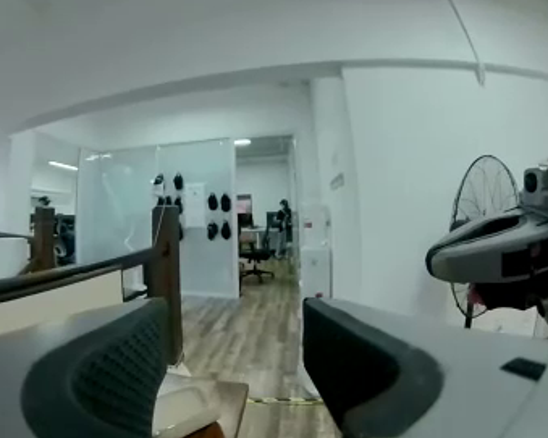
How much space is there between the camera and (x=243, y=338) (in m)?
2.35

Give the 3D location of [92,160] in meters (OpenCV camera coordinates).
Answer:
(-3.111, -0.935, 3.422)

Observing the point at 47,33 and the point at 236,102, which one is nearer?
the point at 47,33

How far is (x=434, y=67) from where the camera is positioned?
1.35 metres

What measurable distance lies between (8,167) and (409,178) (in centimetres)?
408.9

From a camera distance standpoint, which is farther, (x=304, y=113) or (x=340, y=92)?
(x=304, y=113)

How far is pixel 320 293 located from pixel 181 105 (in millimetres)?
3320

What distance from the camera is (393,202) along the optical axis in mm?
1424

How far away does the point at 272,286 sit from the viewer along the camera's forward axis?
13.465 feet

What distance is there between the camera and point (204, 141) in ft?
11.46

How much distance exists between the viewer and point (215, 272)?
3568 mm

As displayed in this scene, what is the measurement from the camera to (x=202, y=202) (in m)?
3.53

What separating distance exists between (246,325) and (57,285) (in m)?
2.29

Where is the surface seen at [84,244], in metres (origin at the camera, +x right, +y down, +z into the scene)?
(-3.057, 0.526, 3.314)

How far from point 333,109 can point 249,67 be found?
0.86 meters

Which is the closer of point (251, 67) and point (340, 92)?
point (251, 67)

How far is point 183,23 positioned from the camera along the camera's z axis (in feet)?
4.60

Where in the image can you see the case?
[188,412]
